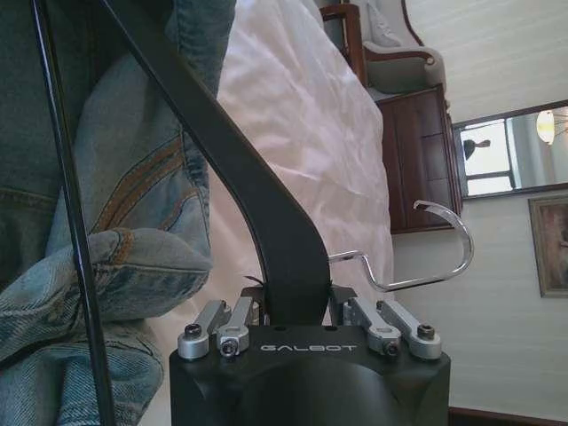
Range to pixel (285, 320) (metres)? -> I'd say 0.193 m.
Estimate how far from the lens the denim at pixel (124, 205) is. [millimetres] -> Maybe 324 mm.
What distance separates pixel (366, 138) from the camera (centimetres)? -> Its depth is about 123.6 cm.
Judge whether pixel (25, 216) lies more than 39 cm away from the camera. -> No
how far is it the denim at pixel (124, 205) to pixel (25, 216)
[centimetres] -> That's roughly 8.0 cm.
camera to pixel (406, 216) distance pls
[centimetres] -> Approximately 281.5 cm.
